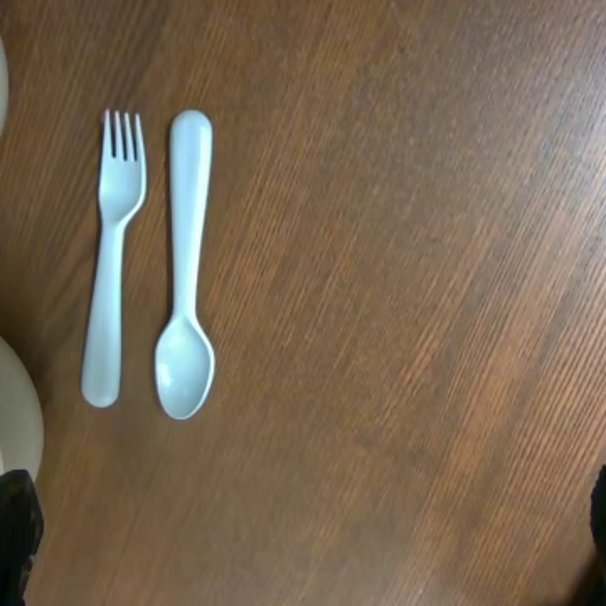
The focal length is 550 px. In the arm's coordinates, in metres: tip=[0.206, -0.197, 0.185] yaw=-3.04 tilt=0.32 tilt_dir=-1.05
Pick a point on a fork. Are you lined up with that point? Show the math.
Fork: pixel (122, 192)
Going straight down, the gripper lands at: (354, 315)
Error right in the picture ≈ -0.123 m
Error up in the picture ≈ 0.064 m
Picture right, in the arm's axes = (cos(yaw), sin(yaw)) = (cos(-3.04), sin(-3.04)) = (-0.995, -0.101)
Picture up, in the arm's axes = (-sin(yaw), cos(yaw)) = (0.101, -0.995)
Move = error right × picture right + error up × picture up = -0.123 × (-0.995, -0.101) + 0.064 × (0.101, -0.995) = (0.129, -0.051) m
Goal = tip + move = (0.206, -0.197) + (0.129, -0.051) = (0.335, -0.248) m
Distance to move = √(0.129² + (-0.051)²) = 0.139 m
Lined up (within 0.02 m)? 0.139 ≥ 0.02, so no
